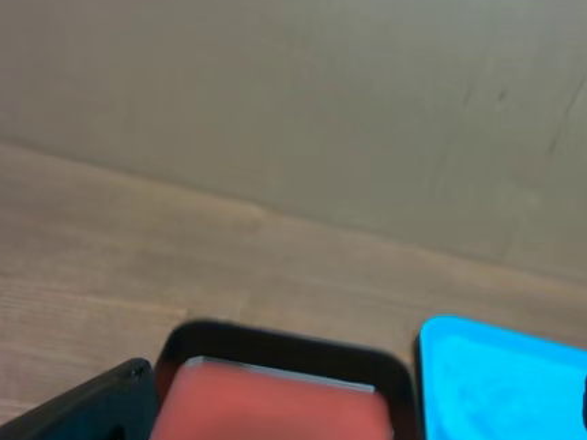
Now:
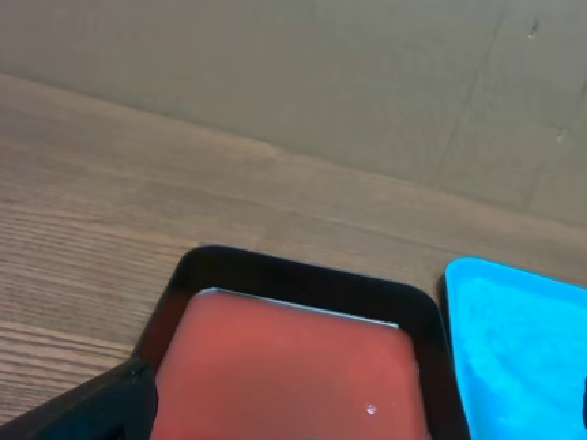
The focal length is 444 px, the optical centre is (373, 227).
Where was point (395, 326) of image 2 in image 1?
[372, 388]
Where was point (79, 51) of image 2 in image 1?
[77, 122]
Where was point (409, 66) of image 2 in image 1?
[386, 134]
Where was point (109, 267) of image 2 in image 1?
[101, 339]
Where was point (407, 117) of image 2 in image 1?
[386, 180]
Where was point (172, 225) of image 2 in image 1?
[161, 293]
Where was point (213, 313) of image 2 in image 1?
[199, 382]
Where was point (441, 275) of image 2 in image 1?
[417, 335]
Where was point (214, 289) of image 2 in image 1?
[201, 357]
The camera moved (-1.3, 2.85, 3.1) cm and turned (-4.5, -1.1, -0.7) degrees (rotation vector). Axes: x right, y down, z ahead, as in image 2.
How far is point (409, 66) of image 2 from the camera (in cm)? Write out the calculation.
In image 1: (386, 134)
Lens distortion: small
Without the rotation = (386, 134) rotated by (4.5, 1.1, 0.7) degrees = (396, 97)
Parallax in y = 97 − 66 = 31 px
Pixels from centre = 97 − 227 = -130 px
Depth = (focal length × move down − pixels from centre × move ahead) ÷ parallax = (444 × 2.85 − (-130) × 3.1) ÷ 31 = (1265.4 − (-403)) ÷ 31 = 1668.4 ÷ 31 = 53.8 cm
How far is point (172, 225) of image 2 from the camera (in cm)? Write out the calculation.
In image 1: (161, 293)
Lens distortion: small
Without the rotation = (161, 293) rotated by (4.5, 1.1, 0.7) degrees = (173, 255)
Parallax in y = 255 − 225 = 30 px
Pixels from centre = 255 − 227 = 28 px
Depth = (focal length × move down − pixels from centre × move ahead) ÷ parallax = (444 × 2.85 − 28 × 3.1) ÷ 30 = (1265.4 − 86.8) ÷ 30 = 1178.6 ÷ 30 = 39.3 cm
